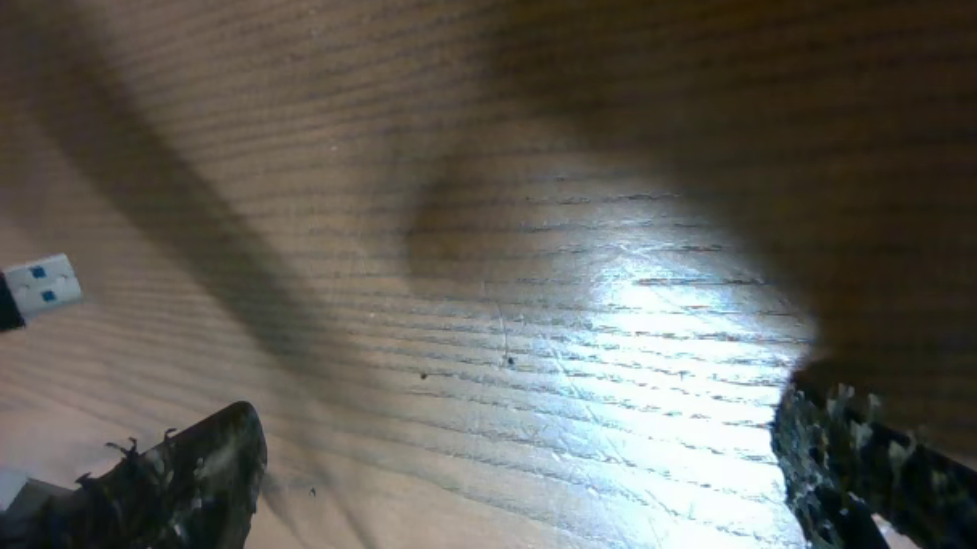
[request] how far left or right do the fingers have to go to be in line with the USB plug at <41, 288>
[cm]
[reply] 12.7 cm to the left.
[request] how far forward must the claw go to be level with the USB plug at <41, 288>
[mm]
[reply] Approx. 51 mm.
